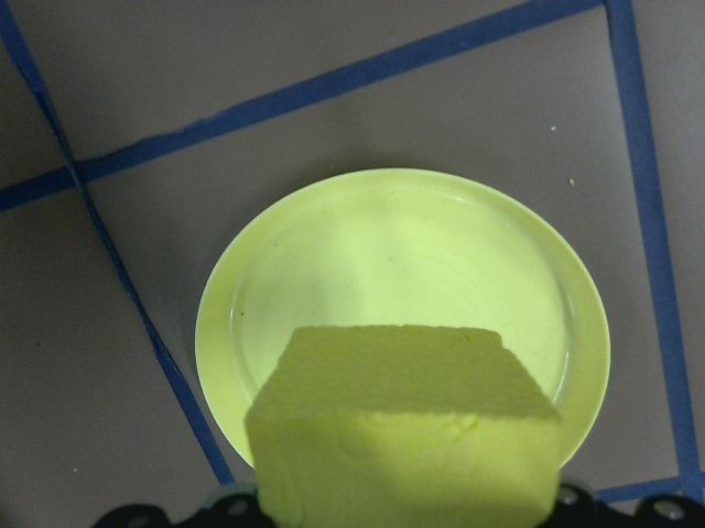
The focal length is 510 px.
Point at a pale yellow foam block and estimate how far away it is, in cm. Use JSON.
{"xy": [382, 426], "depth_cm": 9.1}
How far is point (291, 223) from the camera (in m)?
0.228
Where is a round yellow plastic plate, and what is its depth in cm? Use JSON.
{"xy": [382, 246], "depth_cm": 23.0}
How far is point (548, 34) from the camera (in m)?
0.197
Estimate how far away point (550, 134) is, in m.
0.209
